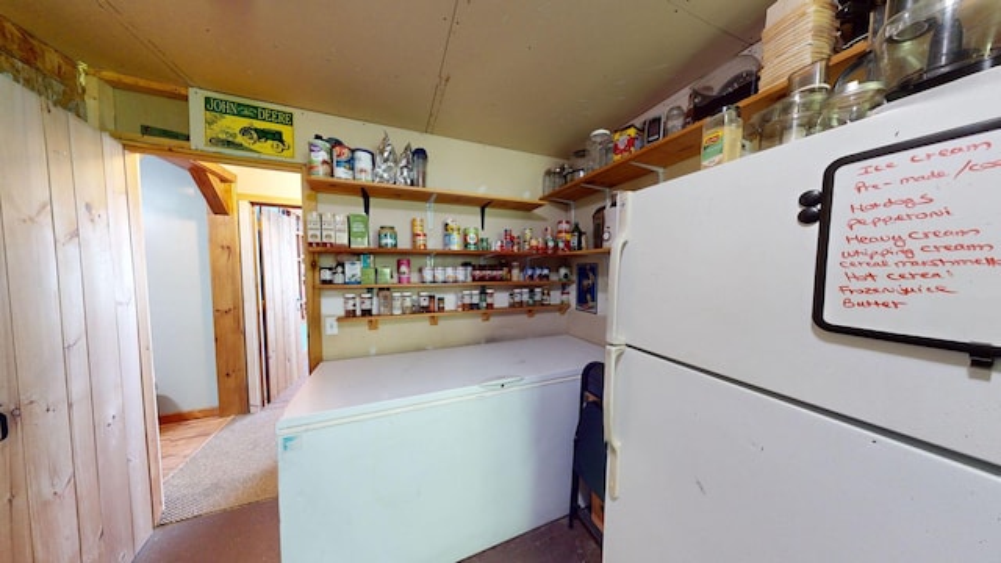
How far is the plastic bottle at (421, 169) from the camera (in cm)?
180.2
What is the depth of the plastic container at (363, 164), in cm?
161.8
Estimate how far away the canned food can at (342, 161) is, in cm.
158.0
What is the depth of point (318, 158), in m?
1.543
